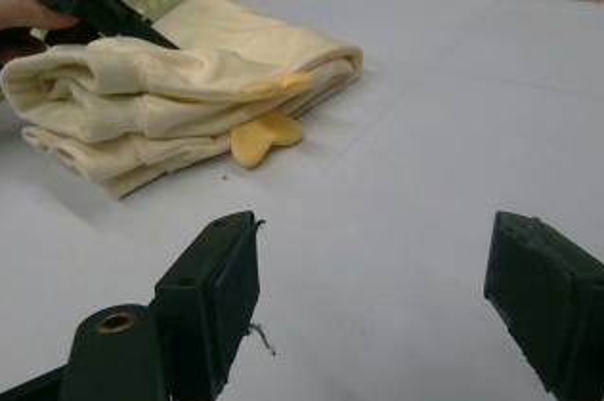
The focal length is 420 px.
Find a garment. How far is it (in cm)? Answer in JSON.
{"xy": [184, 75], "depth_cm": 24.6}
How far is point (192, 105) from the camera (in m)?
0.244
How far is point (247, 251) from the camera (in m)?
0.091
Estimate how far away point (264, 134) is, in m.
0.261
